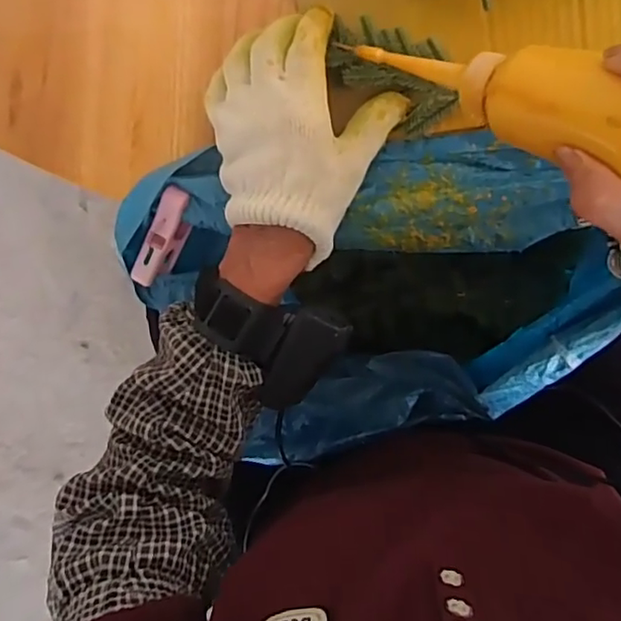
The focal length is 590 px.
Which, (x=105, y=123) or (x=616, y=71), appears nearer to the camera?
(x=616, y=71)

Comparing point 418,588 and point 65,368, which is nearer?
point 418,588

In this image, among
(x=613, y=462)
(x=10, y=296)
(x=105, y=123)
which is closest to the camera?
(x=105, y=123)

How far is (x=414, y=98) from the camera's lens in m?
0.356

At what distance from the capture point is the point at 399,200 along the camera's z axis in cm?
36.7

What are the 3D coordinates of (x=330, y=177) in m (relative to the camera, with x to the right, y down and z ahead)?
(0.012, -0.075, 0.337)

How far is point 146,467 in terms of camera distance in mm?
354

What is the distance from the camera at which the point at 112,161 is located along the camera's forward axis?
0.405 meters

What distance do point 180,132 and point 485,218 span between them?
8.14 inches

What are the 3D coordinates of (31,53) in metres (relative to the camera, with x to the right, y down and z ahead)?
(-0.191, -0.176, 0.407)

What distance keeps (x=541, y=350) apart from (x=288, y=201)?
9.60 inches

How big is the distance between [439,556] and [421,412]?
23.4 cm

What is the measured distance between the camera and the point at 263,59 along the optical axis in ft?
1.092

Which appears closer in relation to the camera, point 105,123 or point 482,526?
point 482,526

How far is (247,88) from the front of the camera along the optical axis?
13.32 inches

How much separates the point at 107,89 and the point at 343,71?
16.6 cm

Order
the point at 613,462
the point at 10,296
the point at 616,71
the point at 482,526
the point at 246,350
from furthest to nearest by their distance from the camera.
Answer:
1. the point at 10,296
2. the point at 613,462
3. the point at 246,350
4. the point at 482,526
5. the point at 616,71

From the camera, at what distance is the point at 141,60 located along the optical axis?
0.396m

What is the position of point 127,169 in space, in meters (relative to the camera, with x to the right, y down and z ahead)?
(-0.124, -0.096, 0.404)

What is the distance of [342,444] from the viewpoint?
521mm

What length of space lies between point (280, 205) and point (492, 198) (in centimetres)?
12.9

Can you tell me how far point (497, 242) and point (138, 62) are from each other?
26.4 cm

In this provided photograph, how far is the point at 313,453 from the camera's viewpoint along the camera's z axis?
1.711 feet
